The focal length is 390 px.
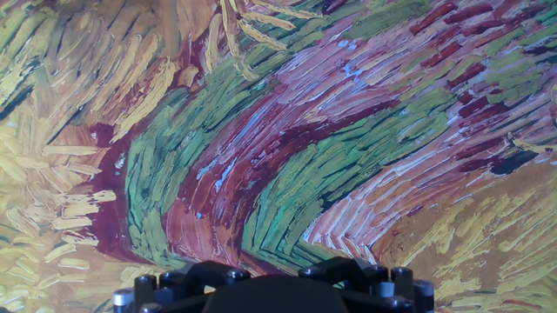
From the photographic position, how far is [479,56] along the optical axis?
1.373 ft

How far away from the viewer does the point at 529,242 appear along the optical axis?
1.394ft

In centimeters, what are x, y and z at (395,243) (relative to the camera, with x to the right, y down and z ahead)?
(12.2, 9.7, 41.9)

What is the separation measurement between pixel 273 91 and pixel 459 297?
0.968 feet

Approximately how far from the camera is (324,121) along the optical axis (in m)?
0.413

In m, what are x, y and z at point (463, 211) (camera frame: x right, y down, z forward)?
(0.195, 0.063, 0.422)

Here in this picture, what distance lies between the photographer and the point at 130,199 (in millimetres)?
406

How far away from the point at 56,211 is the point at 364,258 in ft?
1.059

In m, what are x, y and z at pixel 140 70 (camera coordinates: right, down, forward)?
(-0.145, -0.085, 0.407)

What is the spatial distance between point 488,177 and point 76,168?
432mm

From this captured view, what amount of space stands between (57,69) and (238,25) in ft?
0.625

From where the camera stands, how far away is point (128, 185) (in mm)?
406

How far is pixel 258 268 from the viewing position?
41.0 centimetres

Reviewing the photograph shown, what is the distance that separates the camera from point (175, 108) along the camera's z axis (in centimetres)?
40.9

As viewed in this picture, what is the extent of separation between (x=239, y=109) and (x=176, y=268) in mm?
177

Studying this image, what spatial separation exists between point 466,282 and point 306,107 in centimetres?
25.3

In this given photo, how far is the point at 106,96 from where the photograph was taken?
0.405 m

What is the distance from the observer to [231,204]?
16.16 inches
